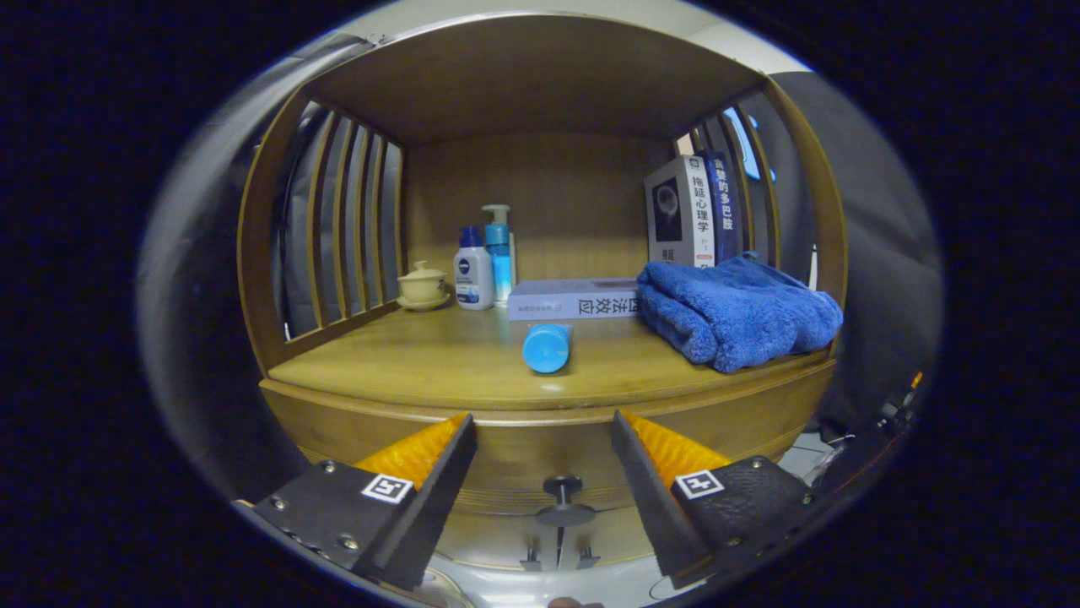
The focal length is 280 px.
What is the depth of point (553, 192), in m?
0.45
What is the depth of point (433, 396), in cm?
15.6
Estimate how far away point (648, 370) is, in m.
0.18
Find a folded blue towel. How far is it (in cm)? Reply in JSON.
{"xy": [734, 314], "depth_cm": 15.4}
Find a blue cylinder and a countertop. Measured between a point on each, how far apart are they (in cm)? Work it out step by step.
Blue cylinder: at (547, 348), depth ≈ 17.7 cm
Countertop: at (422, 363), depth ≈ 20.7 cm
Difference in the image plane ≈ 10.4 cm
Depth difference = 20.7 - 17.7 = 3.0 cm
Straight-line distance = sqrt(difference in the image plane^2 + depth difference^2) = sqrt(10.4^2 + 3.0^2) = 10.8 cm
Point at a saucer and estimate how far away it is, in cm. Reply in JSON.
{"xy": [423, 306], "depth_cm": 39.2}
